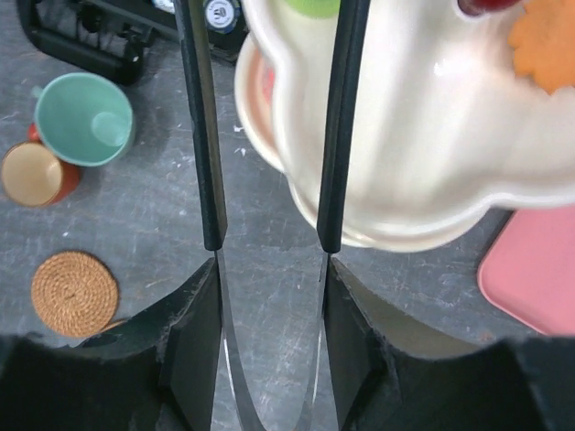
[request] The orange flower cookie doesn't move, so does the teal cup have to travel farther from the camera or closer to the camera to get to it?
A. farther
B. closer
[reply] B
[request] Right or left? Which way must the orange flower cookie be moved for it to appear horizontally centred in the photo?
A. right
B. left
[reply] B
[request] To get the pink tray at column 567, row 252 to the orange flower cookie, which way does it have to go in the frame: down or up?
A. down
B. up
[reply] B
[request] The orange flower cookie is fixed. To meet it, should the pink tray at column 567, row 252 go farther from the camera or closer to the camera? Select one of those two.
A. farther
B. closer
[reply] B
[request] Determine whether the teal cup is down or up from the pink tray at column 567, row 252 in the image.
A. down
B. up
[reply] B
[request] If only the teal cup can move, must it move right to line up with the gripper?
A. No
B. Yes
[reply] B
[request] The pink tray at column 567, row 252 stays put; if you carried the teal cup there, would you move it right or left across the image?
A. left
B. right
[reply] B
